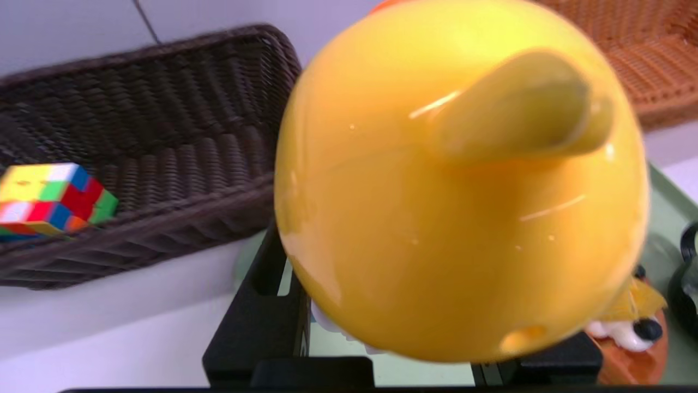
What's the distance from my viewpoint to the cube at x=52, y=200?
roughly 26.2 centimeters
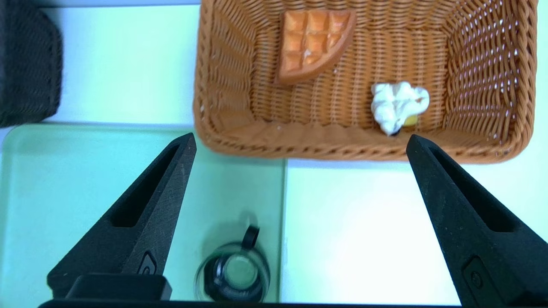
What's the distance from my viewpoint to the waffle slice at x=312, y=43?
roughly 29.3 centimeters
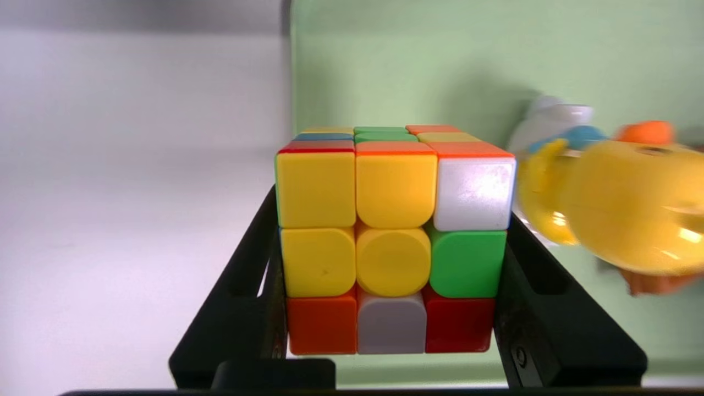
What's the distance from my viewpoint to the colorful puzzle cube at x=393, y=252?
roughly 10.0 centimeters
